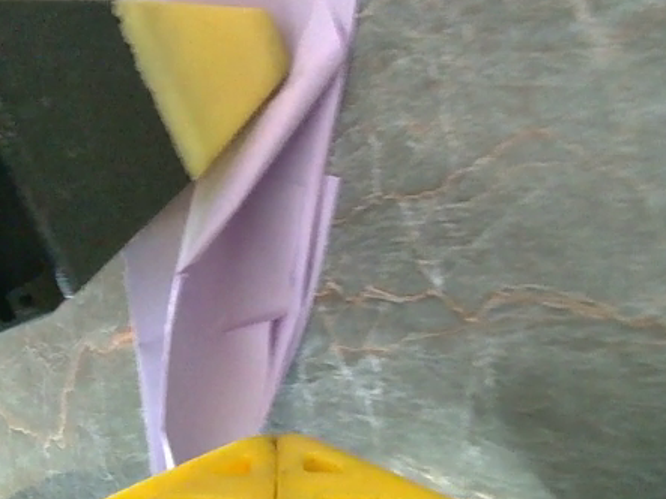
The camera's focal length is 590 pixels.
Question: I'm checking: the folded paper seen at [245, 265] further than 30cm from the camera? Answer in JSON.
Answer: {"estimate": false}

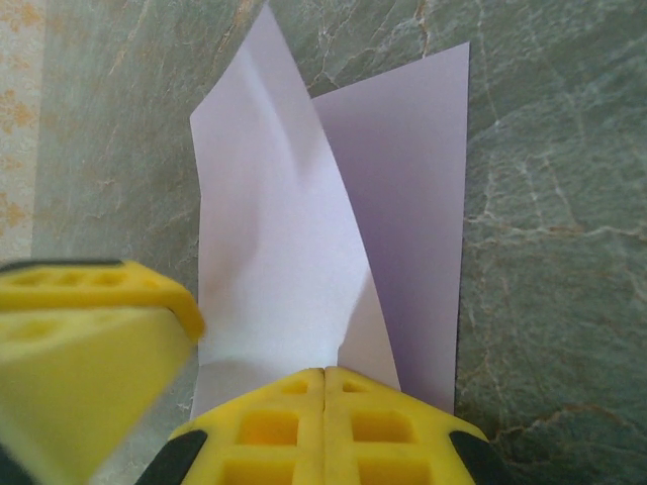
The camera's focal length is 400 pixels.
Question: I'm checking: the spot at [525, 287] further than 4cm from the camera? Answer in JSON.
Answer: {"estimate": true}

